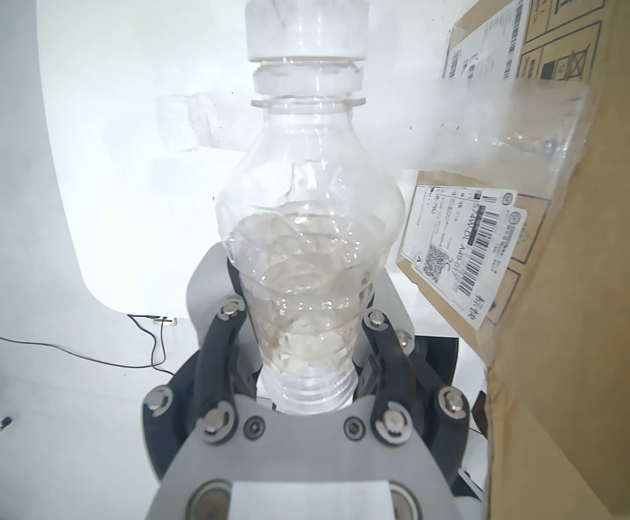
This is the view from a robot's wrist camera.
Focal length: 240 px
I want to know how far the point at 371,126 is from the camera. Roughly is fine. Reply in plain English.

In camera coordinates, the point at 371,126 has a depth of 224mm.

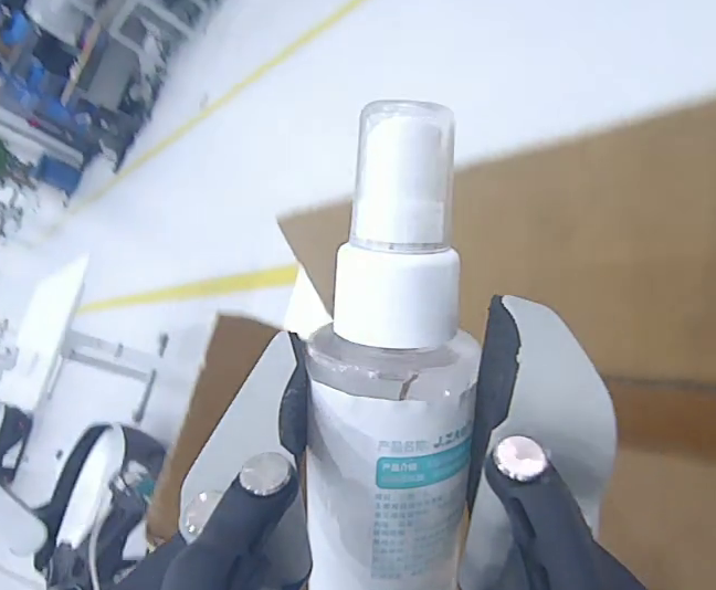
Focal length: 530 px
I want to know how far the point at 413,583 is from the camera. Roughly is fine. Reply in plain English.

In camera coordinates, the point at 413,583 has a depth of 112mm.

